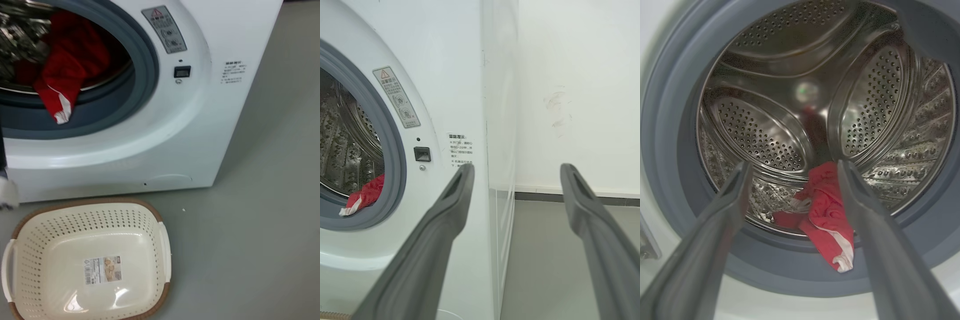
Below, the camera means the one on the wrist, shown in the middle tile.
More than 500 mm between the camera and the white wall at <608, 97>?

yes

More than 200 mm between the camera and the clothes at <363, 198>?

yes

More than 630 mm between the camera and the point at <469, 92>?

no

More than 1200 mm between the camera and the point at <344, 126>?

no

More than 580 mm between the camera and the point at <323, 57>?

no

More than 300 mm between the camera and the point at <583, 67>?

yes

